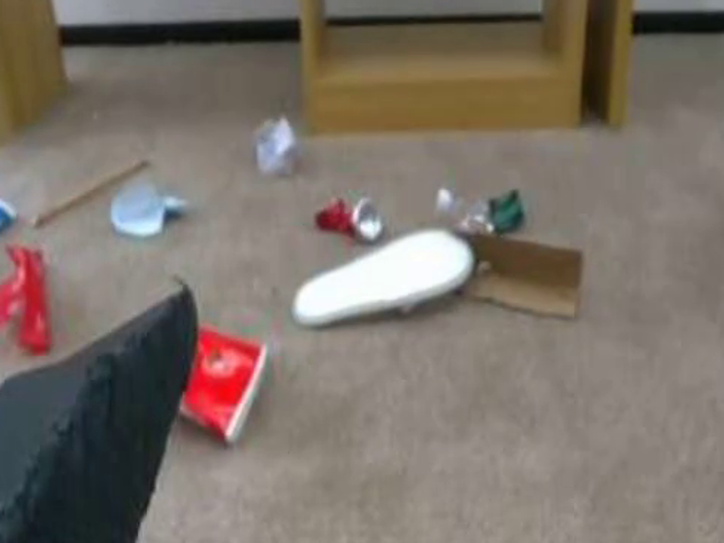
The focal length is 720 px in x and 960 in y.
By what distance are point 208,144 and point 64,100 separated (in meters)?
0.477

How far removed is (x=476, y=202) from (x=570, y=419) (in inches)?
18.88

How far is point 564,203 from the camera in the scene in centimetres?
123.0

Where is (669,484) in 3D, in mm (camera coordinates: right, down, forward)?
(330, 171, 729)

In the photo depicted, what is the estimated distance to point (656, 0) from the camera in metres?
2.012

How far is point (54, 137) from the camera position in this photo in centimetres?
159.7

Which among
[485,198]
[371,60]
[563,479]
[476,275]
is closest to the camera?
[563,479]

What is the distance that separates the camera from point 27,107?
170.8cm

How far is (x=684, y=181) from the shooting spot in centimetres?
128.0

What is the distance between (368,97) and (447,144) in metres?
0.179

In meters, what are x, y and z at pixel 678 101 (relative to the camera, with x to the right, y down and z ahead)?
(0.735, -0.296, 1.606)

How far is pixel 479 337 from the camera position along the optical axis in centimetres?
95.1

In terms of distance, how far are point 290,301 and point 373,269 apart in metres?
0.130

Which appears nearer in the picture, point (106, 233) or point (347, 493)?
point (347, 493)

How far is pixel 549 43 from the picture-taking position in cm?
161.3

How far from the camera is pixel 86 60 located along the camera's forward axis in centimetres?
203.0

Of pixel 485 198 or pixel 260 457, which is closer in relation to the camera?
pixel 260 457

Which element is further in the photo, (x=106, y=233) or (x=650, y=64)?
(x=650, y=64)

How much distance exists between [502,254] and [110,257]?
0.620 meters

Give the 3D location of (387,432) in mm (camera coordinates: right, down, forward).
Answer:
(31, 140, 822)

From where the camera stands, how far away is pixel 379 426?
83.2 cm

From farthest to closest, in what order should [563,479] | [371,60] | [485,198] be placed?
[371,60]
[485,198]
[563,479]

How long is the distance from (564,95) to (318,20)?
0.561m
